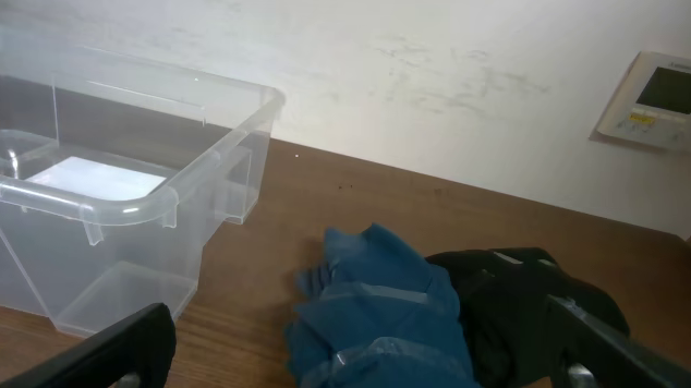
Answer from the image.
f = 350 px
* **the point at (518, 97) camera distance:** 550 millimeters.
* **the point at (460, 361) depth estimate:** 229 millimeters.
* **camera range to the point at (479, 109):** 568 millimeters.
